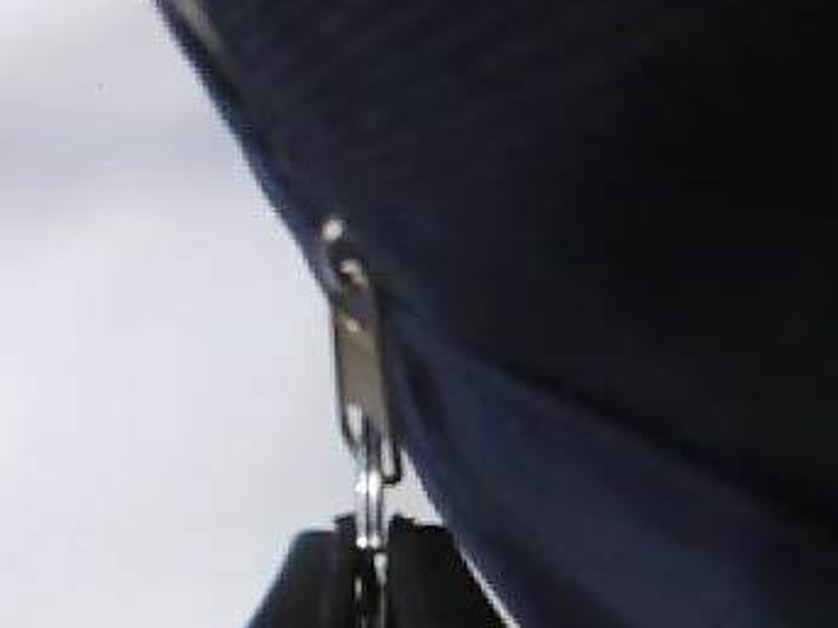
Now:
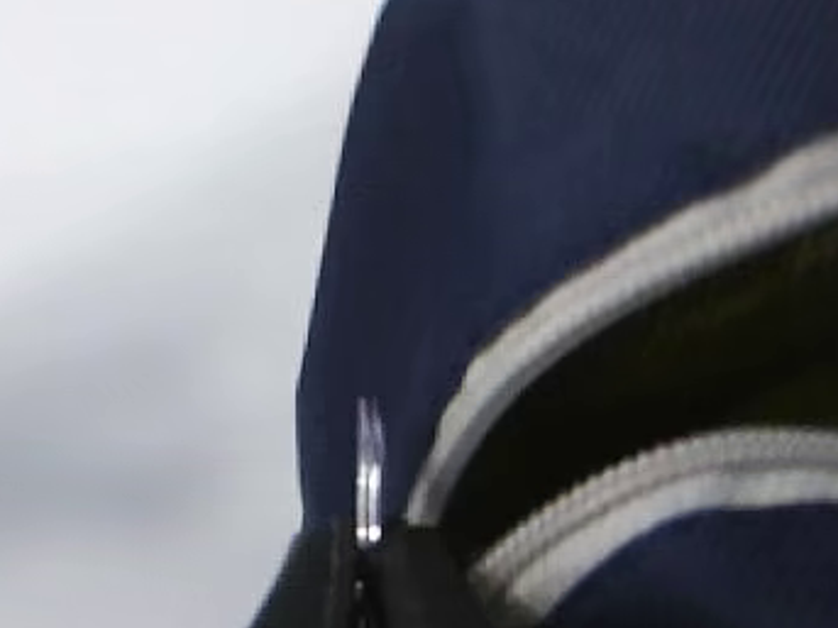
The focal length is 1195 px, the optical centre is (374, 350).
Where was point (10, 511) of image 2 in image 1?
[65, 171]
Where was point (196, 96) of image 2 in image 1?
out of view
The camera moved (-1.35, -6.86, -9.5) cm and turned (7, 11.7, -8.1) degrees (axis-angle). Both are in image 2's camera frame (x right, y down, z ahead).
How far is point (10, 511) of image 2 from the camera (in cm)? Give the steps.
Same point in image 1: (65, 171)
Lens distortion: small
With the camera's turn undone = (65, 171) rotated by (-7, -11.7, 8.1) degrees = (-186, 248)
Disparity in y = 248 - 511 = -263 px
Pixels from centre = 248 - 350 = -102 px
Depth = (focal length * move down - pixels from centre * move ahead) / disparity = (1195 * (-6.86) - (-102) * (-9.5)) / (-263) = (-8197.7 - 969) / (-263) = -9166.7 / (-263) = 34.9 cm
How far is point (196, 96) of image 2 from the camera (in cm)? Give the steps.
Same point in image 1: out of view, so can't triangulate
Estimated depth: about 50.4 cm
